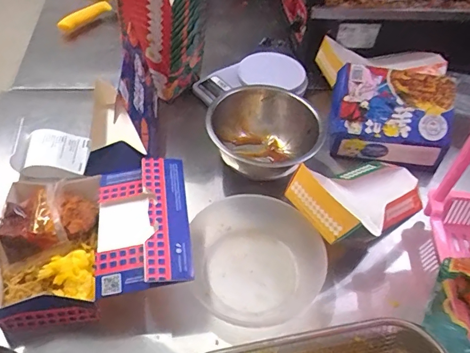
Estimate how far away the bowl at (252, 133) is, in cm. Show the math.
Opposite edges: (207, 132), (324, 132)
Physical size: about 18.1 cm
Size in pixels = 324 - 207 = 117 px
Focal length: about 420 px
Distance = focal length * physical size / size in pixels = 420 * 18.1 / 117 = 65.0 cm
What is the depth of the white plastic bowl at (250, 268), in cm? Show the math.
Opposite edges: (192, 260), (327, 260)
Physical size: about 17.0 cm
Size in pixels = 327 - 192 = 135 px
Distance = focal length * physical size / size in pixels = 420 * 17.0 / 135 = 52.9 cm
